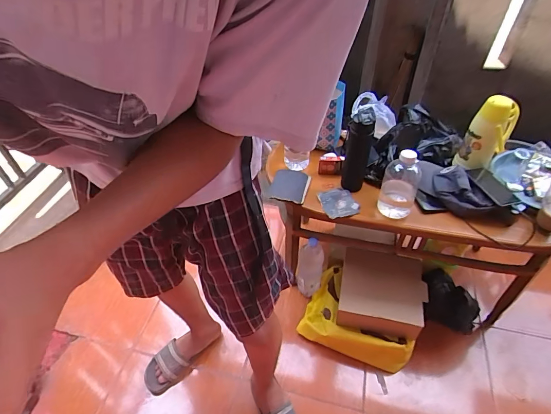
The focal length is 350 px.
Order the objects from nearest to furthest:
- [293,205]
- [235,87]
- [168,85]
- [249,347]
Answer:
[168,85] < [235,87] < [249,347] < [293,205]

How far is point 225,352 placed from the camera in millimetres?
1248

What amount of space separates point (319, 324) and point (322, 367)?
0.476 ft

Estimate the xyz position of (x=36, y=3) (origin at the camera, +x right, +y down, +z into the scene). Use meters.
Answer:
(-0.132, -0.112, 0.193)

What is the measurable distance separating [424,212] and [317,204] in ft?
1.086

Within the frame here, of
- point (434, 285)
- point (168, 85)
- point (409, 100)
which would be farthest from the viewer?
point (409, 100)

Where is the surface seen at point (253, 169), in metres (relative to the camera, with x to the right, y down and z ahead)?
(-0.036, -0.060, 0.554)

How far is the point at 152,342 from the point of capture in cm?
135.6

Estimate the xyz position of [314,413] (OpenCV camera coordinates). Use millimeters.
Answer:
(125, 664, 1123)

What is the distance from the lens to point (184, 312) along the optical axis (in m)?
1.073

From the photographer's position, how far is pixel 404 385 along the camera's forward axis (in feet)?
3.806

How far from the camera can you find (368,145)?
104.7 cm

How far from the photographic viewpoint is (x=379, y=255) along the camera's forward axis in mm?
1350

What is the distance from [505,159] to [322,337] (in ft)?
2.853

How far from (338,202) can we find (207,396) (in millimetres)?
781

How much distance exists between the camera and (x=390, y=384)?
116.9cm

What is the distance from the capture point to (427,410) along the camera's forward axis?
108.5 cm

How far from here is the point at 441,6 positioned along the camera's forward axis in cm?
129.8

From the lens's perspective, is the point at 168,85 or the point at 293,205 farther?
the point at 293,205

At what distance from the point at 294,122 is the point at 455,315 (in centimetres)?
123.2

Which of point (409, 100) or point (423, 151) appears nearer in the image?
point (423, 151)

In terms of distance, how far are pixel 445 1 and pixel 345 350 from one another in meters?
1.310

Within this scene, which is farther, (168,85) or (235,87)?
(235,87)
